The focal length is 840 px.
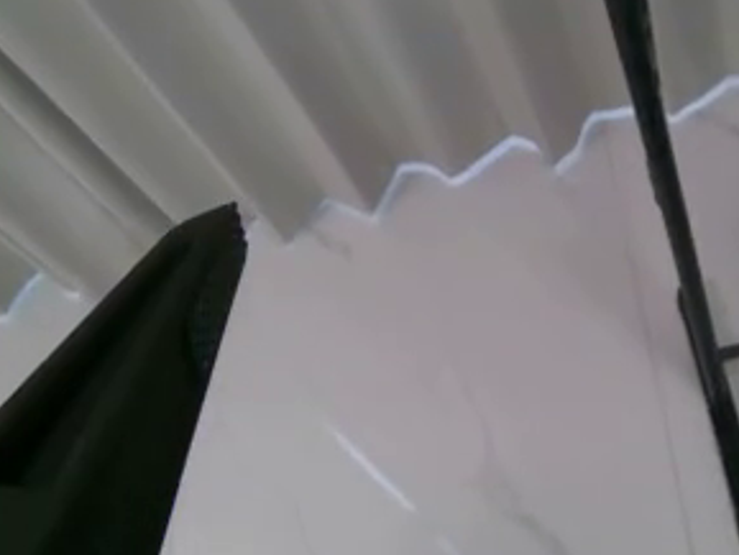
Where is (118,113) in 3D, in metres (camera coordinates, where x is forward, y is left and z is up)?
(1.447, 0.408, 0.273)

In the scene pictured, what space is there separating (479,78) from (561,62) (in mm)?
144

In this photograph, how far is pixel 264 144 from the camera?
151.4cm

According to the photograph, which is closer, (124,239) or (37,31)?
(37,31)

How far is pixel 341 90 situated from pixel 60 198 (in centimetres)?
56.1

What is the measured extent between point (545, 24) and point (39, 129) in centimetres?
86.5

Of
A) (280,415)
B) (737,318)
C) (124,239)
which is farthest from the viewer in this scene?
(124,239)

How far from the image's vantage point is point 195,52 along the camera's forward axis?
1356 millimetres

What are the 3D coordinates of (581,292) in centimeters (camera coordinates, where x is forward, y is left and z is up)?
(131.9, -34.7, -2.5)

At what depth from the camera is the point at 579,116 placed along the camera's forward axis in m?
1.47

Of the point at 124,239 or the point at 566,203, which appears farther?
the point at 124,239

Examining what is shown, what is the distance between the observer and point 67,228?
163.9cm

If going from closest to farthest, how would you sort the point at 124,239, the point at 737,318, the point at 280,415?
the point at 737,318 → the point at 280,415 → the point at 124,239

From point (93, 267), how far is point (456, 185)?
0.72 m

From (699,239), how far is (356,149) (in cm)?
62.8

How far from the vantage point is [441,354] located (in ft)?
4.47

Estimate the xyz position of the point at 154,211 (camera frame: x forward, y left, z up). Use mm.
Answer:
(1647, 397, 127)

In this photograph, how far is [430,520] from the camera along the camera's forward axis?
1204 mm

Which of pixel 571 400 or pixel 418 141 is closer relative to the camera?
pixel 571 400

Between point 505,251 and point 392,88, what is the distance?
0.34 m

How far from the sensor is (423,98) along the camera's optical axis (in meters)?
1.44

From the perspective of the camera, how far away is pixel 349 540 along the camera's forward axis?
1.24 meters

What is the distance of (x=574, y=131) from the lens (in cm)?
148.1
